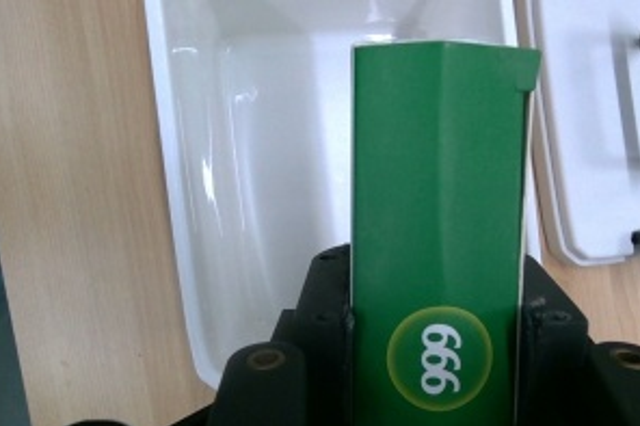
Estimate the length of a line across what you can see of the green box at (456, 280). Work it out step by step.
Physical size ≈ 2.8 cm
Edges: (353, 279), (520, 282)
Size in pixels = √((520 - 353)² + (282 - 279)²) = 167 px
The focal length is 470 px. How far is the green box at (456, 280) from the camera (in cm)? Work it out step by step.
Depth = focal length · physical size / size in pixels = 470 · 2.8 / 167 = 7.9 cm
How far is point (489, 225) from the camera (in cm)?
7.8
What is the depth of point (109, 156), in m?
0.33
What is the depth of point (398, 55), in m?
0.07
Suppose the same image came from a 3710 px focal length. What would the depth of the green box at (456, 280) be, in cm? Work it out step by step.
Depth = focal length · physical size / size in pixels = 3710 · 2.8 / 167 = 62.2 cm
